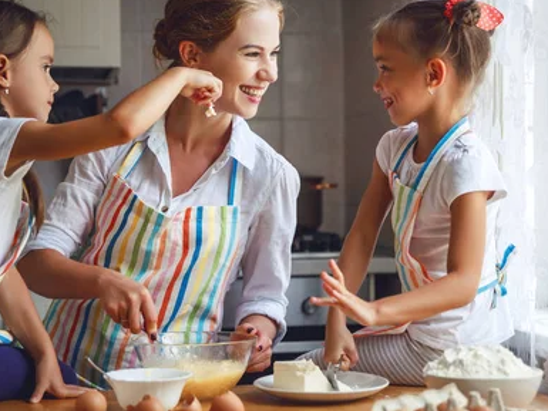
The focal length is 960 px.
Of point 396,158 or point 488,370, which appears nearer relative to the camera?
point 488,370

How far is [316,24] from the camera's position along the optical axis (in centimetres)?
346

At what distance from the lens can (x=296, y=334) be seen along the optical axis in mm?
2800

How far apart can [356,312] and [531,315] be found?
57 cm

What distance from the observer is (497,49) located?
74.2 inches

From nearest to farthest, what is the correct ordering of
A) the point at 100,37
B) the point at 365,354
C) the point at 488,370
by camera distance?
1. the point at 488,370
2. the point at 365,354
3. the point at 100,37

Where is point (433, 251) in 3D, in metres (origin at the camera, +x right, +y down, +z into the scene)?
(0.28, 0.08, 1.66)

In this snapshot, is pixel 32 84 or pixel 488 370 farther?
pixel 32 84

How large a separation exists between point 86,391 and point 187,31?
0.75m

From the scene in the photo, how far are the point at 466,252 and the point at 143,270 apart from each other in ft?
1.98

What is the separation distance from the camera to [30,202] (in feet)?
5.47

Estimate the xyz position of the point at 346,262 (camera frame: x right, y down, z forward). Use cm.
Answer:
(14, 11, 183)

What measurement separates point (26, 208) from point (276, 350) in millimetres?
1305

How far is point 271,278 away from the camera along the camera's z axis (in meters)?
1.89

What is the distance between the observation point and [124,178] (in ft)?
5.93

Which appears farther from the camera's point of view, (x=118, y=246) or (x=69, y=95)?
(x=69, y=95)

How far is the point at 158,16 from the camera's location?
10.9 feet

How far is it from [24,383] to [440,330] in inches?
27.0

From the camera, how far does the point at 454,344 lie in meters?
1.62

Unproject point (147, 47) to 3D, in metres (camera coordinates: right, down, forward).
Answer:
(-0.44, -0.55, 3.33)

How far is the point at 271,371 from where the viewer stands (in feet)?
7.67

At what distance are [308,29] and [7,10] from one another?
1873 mm

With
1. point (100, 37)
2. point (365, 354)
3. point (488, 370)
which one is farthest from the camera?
point (100, 37)
